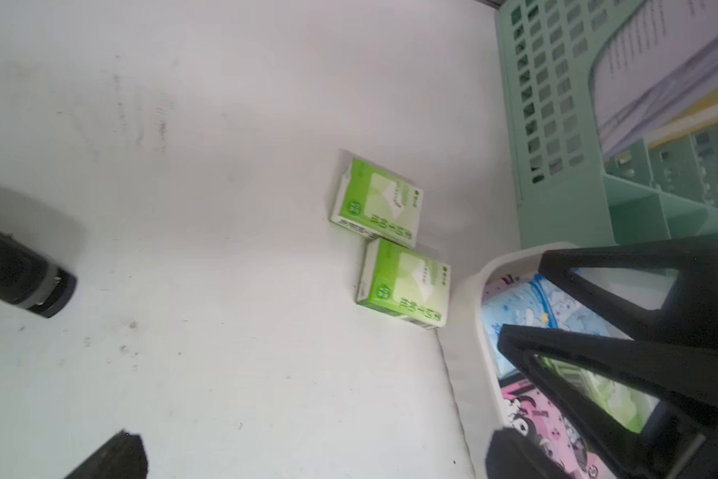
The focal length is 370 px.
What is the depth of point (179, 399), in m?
0.249
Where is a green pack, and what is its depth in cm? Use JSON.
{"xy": [403, 289], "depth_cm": 29.8}
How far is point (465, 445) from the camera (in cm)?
31.6
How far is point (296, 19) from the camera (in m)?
0.365
